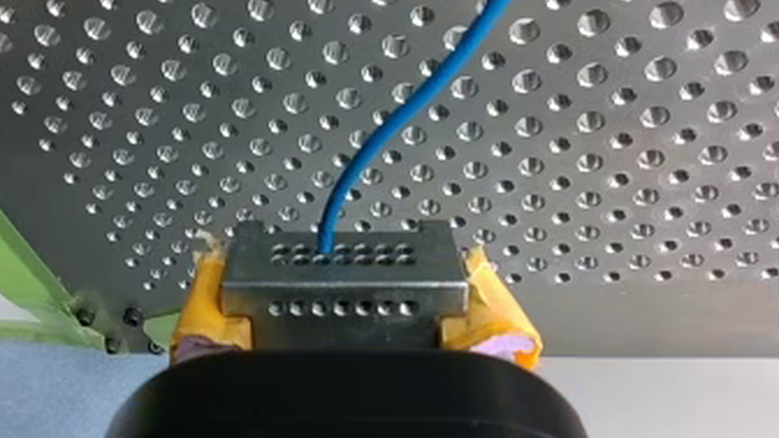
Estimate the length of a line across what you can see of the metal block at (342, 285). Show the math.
Actual span ~ 3.9 cm
Edges: (223, 285), (467, 285)
Apparent span = 467 - 223 = 244 px
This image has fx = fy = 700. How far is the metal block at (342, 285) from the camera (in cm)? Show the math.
Distance = focal length * actual span / apparent span = 700 * 3.9 / 244 = 11.2 cm
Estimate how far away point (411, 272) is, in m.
0.114
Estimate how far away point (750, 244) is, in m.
0.277
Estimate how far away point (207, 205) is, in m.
0.307
